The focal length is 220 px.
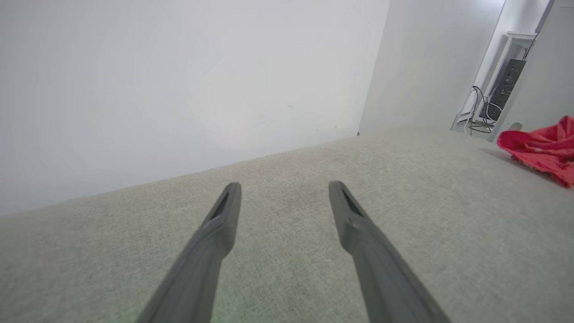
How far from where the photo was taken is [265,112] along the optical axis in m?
0.468

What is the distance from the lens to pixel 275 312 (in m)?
0.125

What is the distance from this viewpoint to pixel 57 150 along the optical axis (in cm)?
29.0

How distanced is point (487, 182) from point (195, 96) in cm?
44.1

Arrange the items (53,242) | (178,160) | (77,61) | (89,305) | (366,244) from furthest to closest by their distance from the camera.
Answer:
(178,160), (77,61), (53,242), (89,305), (366,244)

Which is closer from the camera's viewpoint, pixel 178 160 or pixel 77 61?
pixel 77 61

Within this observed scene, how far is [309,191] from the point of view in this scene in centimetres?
23.2

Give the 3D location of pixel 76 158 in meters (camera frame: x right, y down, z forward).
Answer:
(-0.299, 0.007, 0.306)

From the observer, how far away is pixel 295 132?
1.777 feet

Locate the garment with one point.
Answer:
(538, 146)

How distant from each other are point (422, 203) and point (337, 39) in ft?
1.386

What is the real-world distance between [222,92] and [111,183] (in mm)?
232

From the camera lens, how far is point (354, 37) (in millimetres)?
535

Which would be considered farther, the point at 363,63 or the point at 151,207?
the point at 363,63

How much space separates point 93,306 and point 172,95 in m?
0.301

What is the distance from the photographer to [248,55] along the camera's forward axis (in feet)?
1.314

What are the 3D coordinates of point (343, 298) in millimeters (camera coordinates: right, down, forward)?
(35, 89, 134)

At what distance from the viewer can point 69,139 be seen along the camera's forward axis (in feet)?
0.963
